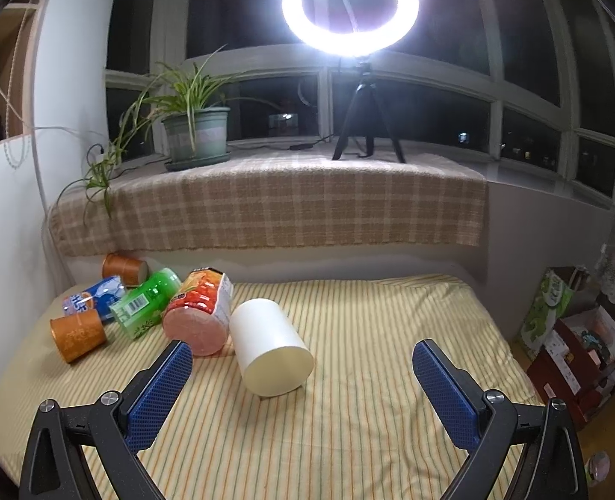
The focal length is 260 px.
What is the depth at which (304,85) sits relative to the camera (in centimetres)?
97.2

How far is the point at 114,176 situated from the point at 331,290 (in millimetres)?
664

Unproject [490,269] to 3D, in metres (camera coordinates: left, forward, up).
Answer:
(-0.399, 0.474, -0.037)

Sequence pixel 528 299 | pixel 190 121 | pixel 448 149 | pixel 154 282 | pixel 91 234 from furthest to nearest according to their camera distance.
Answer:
pixel 448 149
pixel 528 299
pixel 91 234
pixel 190 121
pixel 154 282

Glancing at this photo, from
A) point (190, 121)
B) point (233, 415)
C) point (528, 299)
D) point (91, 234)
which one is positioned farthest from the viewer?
point (528, 299)

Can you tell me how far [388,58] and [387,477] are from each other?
1300mm

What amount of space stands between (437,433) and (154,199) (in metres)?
0.522

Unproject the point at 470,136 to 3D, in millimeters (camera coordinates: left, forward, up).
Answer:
(-816, 1053, 584)

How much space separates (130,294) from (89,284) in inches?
10.88

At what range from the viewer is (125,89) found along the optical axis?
2.209 ft

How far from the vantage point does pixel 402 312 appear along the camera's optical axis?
357 mm

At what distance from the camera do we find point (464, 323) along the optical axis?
1.073ft

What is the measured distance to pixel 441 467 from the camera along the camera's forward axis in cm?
15.4

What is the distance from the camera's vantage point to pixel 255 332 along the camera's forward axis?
25.0 cm

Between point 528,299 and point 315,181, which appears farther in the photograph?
point 528,299

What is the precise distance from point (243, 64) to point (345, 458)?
1.229 metres

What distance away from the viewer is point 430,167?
41.0 cm

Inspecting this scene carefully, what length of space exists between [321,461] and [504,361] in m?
0.267

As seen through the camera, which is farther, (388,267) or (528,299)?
(528,299)

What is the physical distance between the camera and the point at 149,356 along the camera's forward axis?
0.947ft

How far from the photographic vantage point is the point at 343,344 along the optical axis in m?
0.321

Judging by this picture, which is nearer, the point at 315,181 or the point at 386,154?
the point at 315,181

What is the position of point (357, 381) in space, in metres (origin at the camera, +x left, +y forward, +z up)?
(-0.057, 0.267, -0.147)
